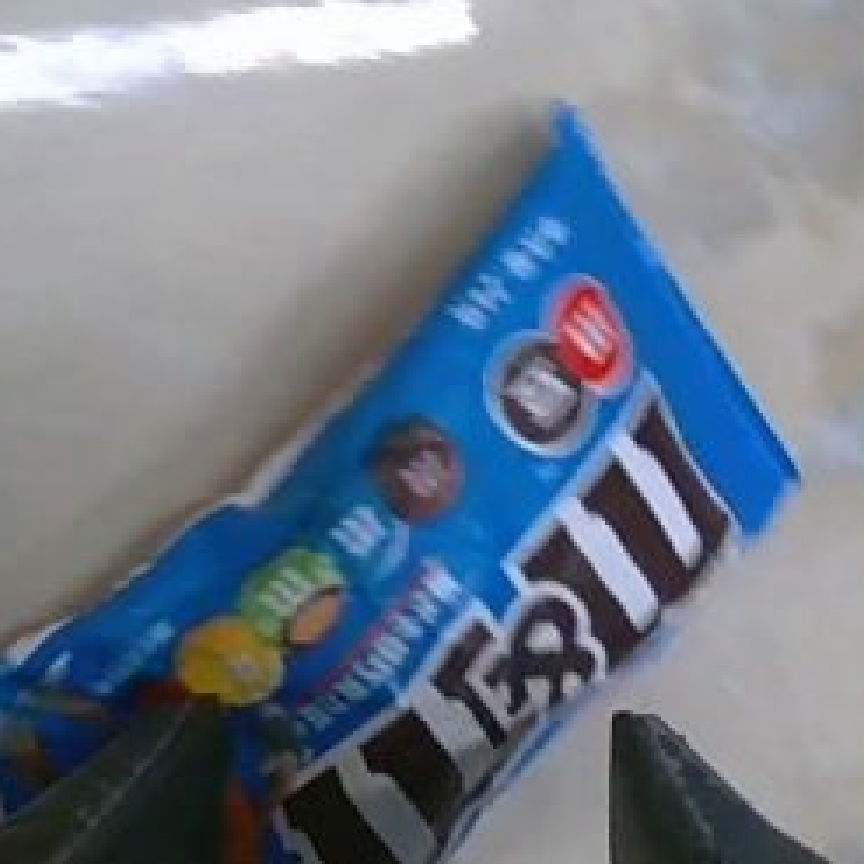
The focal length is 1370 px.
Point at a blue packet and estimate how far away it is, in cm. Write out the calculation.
Location: (484, 533)
Edge pixels: (221, 506), (509, 777)
Size in pixels = √((509 − 221)² + (777 − 506)²) = 395 px
Real size ≈ 4.6 cm
Depth = focal length × real size ÷ size in pixels = 1370 × 4.6 ÷ 395 = 16.0 cm
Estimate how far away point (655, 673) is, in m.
0.198
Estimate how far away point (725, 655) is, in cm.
20.4
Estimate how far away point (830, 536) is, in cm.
21.1
